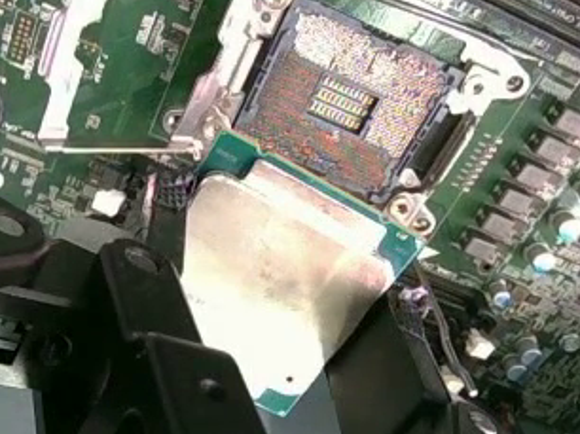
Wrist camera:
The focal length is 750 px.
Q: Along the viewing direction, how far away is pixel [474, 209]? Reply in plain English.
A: The distance from the camera to pixel [474, 209] is 27.5 cm.
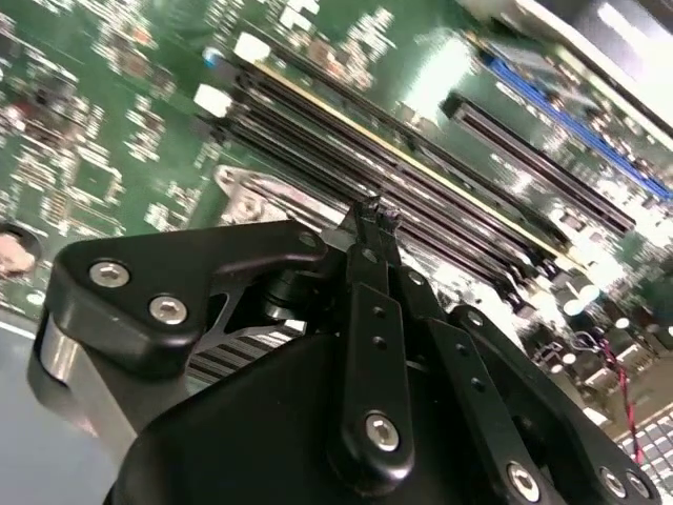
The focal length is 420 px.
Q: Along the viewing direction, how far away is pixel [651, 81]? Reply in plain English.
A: The distance from the camera to pixel [651, 81] is 7.8 cm.
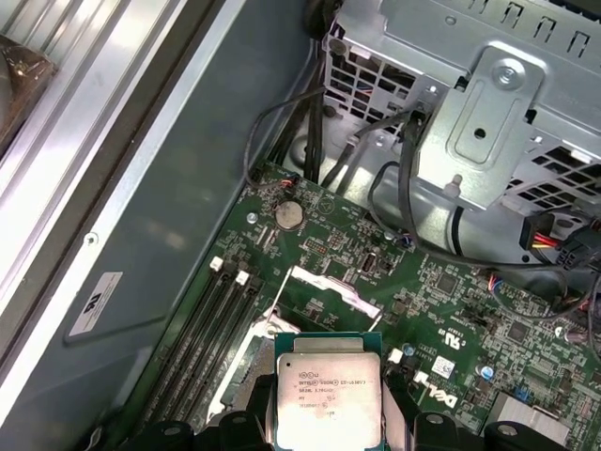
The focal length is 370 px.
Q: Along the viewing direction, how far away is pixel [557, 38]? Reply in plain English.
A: The distance from the camera to pixel [557, 38] is 19.9 cm.
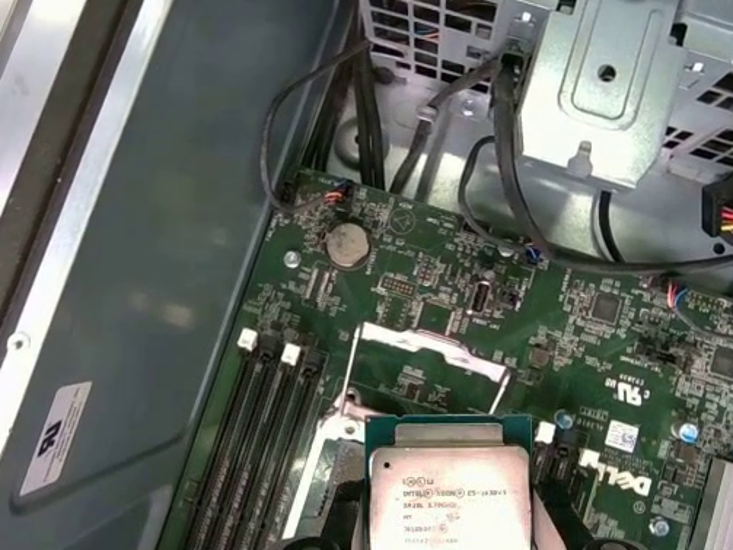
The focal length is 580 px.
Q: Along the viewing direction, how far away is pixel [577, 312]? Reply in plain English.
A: The distance from the camera to pixel [577, 312] is 26.2 cm.
